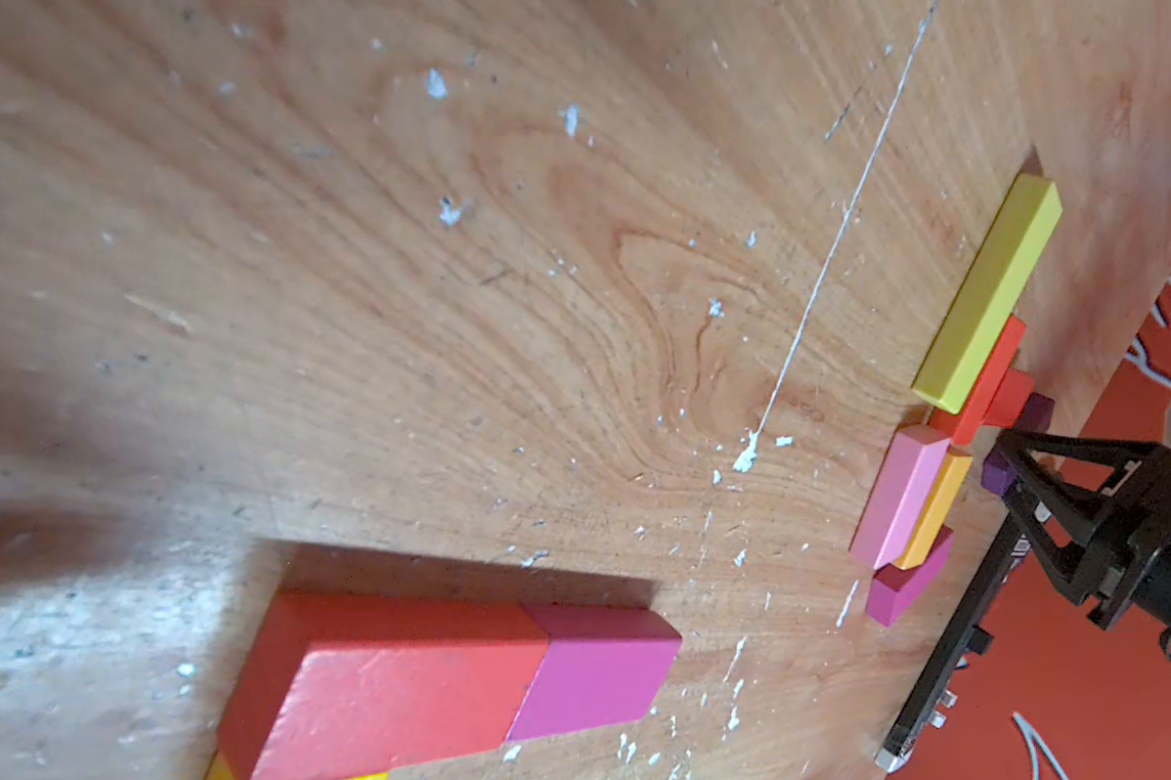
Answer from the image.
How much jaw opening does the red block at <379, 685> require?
1.3 inches
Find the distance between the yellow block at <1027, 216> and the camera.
10.6 inches
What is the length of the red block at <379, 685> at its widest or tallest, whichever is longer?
2.4 inches
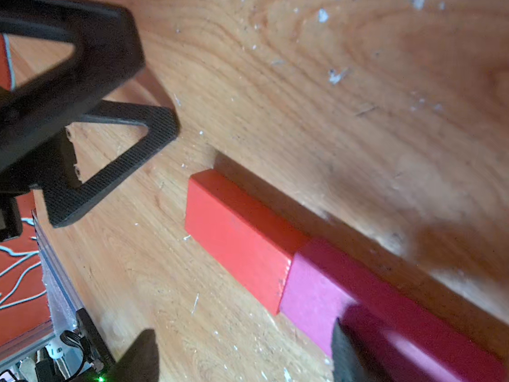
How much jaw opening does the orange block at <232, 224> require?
1.3 inches
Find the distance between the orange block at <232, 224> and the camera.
5.0 inches
